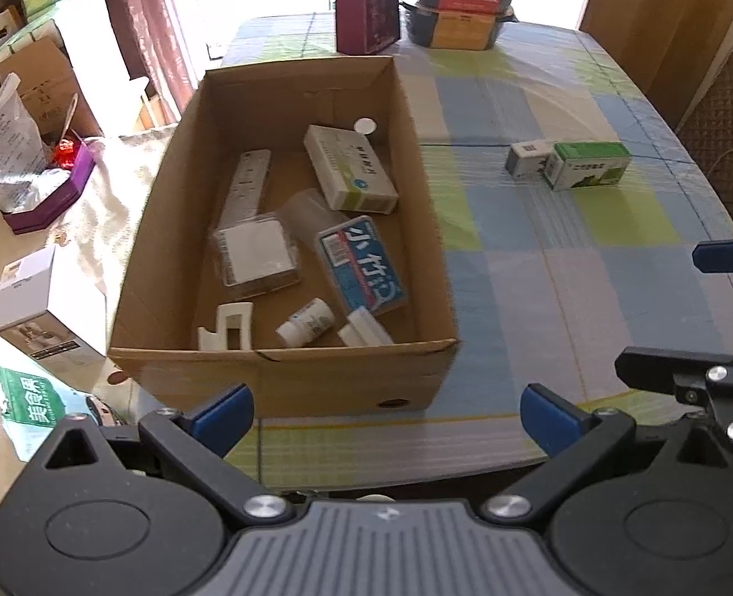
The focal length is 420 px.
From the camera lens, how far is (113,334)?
0.222 m

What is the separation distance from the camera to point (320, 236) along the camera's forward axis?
349 mm

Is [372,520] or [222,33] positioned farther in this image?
[222,33]

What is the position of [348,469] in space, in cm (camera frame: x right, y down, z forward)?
(-1.5, 13.4, 30.6)

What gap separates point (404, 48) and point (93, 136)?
0.925 m

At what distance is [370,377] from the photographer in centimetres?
25.1

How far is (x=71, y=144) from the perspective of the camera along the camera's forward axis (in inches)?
32.21

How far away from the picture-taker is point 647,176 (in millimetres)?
489

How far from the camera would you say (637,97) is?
601 mm

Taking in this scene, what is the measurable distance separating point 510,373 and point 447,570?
32.6cm

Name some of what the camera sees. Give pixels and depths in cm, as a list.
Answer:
- cardboard box (285,242): 38.0 cm
- checked tablecloth (535,265): 40.7 cm

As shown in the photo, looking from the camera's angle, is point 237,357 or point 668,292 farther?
point 668,292

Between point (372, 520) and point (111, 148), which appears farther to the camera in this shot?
point (111, 148)

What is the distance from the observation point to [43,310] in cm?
47.4

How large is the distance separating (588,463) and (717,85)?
1238 mm

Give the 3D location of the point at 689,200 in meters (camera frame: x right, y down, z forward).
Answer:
(0.479, -0.142, 0.469)

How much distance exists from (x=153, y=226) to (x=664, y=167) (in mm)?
679

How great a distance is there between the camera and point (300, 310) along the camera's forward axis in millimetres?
352
